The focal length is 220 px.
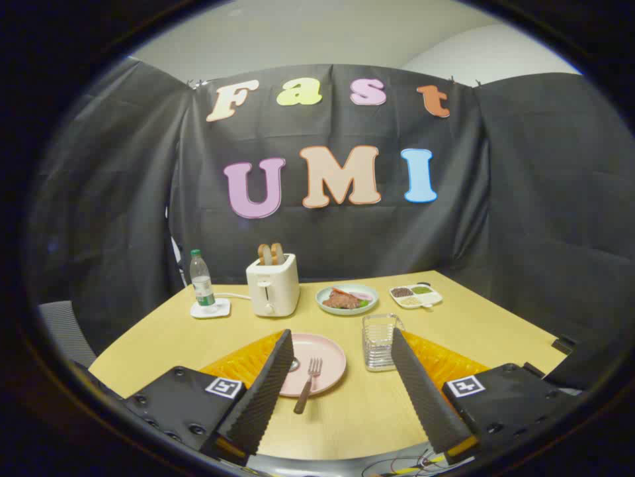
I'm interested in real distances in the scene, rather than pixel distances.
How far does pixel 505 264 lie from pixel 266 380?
1.138m

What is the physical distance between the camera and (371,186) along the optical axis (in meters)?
0.945

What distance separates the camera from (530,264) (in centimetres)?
58.7

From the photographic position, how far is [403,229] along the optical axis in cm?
96.7

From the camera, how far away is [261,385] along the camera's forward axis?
0.074 m

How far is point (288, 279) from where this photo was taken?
61.7cm

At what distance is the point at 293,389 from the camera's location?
30.8 centimetres

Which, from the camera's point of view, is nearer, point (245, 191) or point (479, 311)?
point (479, 311)

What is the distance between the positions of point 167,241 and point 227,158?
576mm

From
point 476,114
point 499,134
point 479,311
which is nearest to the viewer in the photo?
point 479,311

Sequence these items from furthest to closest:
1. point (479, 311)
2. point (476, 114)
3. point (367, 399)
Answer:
point (476, 114), point (479, 311), point (367, 399)

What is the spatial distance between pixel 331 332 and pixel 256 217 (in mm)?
698

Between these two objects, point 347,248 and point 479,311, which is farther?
point 347,248

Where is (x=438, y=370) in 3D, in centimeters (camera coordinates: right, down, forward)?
(5.7, 7.5, 7.5)

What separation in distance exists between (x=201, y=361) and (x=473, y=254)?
1239 millimetres

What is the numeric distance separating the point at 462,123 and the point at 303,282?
1291 mm

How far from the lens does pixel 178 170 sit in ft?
3.047

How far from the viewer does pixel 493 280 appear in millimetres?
816

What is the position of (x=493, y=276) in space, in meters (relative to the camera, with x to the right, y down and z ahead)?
(0.888, 0.216, 0.816)

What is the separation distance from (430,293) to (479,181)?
2.385 ft

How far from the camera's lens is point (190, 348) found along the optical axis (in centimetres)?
42.4

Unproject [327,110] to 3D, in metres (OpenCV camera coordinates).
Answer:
(0.023, -0.726, 0.892)

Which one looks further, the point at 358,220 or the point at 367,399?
the point at 358,220
